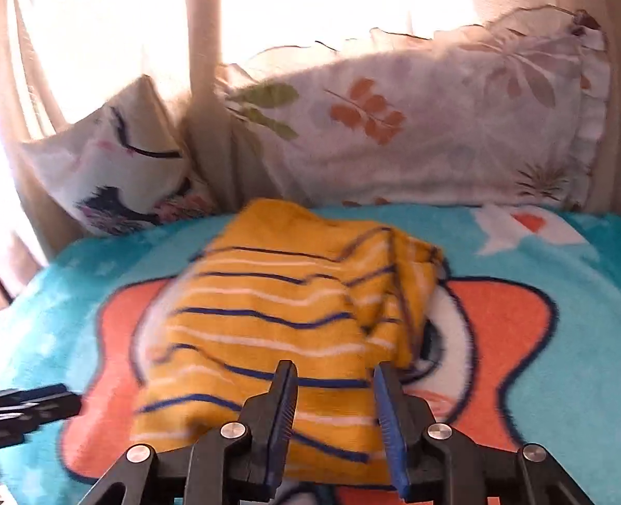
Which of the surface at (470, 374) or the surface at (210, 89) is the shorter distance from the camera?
the surface at (470, 374)
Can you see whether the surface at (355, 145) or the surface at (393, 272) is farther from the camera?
the surface at (355, 145)
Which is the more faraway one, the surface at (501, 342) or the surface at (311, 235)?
the surface at (311, 235)
